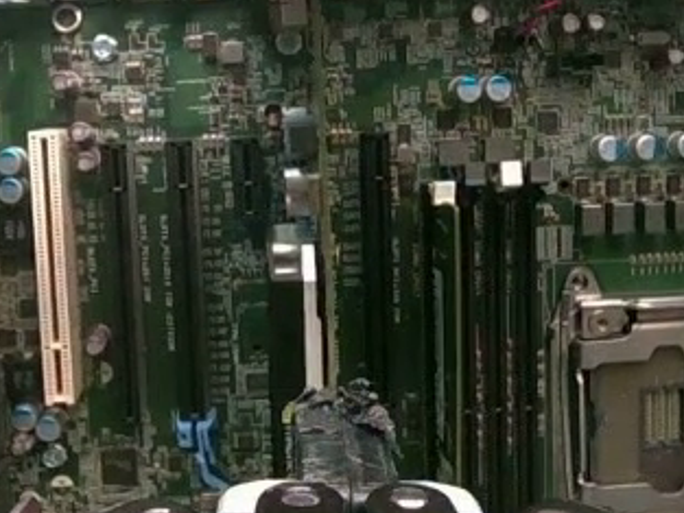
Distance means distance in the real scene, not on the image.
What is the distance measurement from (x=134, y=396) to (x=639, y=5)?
206mm

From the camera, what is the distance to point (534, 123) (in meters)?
0.28

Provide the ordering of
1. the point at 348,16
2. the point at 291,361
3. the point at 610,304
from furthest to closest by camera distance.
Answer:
the point at 610,304 > the point at 348,16 > the point at 291,361

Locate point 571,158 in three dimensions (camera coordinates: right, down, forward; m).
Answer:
(0.075, -0.032, 0.283)

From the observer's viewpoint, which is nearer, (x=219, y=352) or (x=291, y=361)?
(x=291, y=361)

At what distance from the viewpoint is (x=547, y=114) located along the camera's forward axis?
11.01 inches

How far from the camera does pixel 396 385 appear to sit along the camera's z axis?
0.29 meters

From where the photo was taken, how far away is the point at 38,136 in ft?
0.84

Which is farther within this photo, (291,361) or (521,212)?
(521,212)

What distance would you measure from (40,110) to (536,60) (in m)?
0.16

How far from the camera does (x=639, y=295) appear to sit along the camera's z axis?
0.963ft

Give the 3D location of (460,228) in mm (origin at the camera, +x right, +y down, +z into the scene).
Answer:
(37, -9, 278)

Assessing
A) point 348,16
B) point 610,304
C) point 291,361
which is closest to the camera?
point 291,361

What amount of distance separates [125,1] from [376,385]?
148mm

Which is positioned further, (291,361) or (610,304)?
(610,304)

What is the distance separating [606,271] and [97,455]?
7.03 inches

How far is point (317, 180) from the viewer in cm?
21.1

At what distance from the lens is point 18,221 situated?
26.8 centimetres

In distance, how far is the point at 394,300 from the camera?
28.5 centimetres

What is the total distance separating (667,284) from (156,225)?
0.17 meters

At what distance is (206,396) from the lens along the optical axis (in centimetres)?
28.5

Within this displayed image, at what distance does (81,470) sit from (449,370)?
0.12m

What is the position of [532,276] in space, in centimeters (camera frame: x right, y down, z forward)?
(6.2, 0.6, 28.7)
